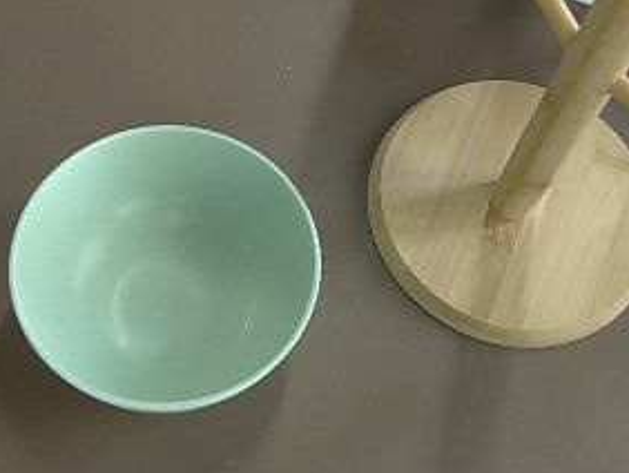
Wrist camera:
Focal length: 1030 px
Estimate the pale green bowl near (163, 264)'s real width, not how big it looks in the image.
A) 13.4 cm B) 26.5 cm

A)

